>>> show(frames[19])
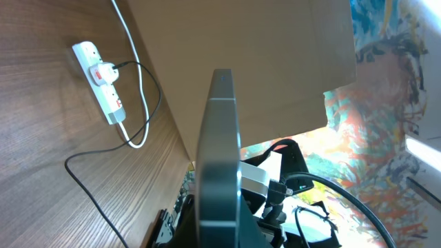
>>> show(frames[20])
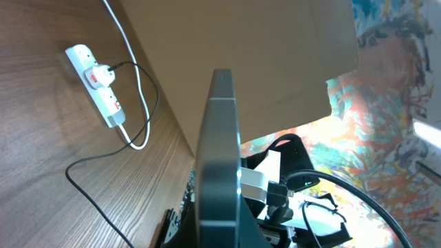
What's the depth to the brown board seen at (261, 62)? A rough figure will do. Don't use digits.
Eight hundred seventy-seven millimetres
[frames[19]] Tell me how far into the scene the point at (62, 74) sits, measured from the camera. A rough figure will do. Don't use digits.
Four hundred fifty-seven millimetres
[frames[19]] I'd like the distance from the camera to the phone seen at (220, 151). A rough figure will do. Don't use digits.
Sixty millimetres
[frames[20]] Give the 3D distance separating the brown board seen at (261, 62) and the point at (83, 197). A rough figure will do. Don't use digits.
Seven hundred twenty-nine millimetres
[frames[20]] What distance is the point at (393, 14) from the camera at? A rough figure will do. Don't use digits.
One thousand eight hundred eighty-four millimetres
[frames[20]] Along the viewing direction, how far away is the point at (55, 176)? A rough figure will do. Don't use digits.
Three hundred eighty-five millimetres
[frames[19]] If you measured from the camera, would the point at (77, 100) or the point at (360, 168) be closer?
The point at (77, 100)
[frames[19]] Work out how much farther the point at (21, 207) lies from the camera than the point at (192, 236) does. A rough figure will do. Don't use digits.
Two hundred sixty-two millimetres
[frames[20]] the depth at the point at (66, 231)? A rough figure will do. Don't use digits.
Three hundred seventy-four millimetres
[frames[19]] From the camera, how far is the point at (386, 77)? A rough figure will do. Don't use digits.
Two thousand ninety-one millimetres
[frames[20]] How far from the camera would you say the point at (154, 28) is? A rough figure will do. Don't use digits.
Eight hundred fifty-six millimetres
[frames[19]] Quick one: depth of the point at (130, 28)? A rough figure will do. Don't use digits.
Eight hundred three millimetres
